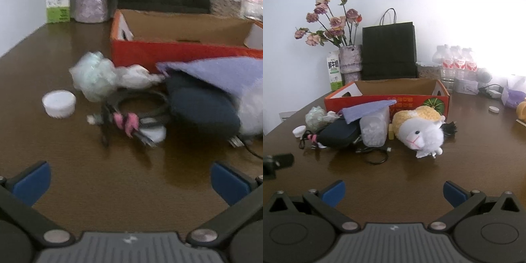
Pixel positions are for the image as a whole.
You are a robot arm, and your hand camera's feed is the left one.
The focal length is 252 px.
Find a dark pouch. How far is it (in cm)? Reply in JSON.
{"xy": [201, 108], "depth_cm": 24.2}
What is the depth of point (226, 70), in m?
0.27
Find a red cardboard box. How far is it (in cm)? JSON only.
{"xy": [201, 52], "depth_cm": 34.6}
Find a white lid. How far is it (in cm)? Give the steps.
Pixel: (59, 103)
Endpoints: (42, 104), (75, 104)
Span in the image = 75 - 42 = 33 px
True span ≈ 4.2 cm
Distance = focal length * true span / span in the image = 252 * 4.2 / 33 = 32.1 cm
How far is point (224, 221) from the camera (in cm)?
6.4
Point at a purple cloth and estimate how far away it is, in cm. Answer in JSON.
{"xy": [221, 71], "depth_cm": 27.2}
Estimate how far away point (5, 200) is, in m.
0.07
